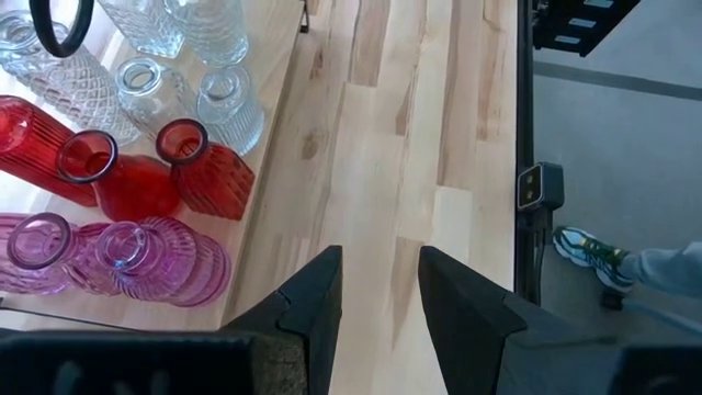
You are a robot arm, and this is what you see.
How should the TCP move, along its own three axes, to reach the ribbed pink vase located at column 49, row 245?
8.1 in to the left / 1.9 in down / 4.2 in forward

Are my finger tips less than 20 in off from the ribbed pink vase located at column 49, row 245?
yes

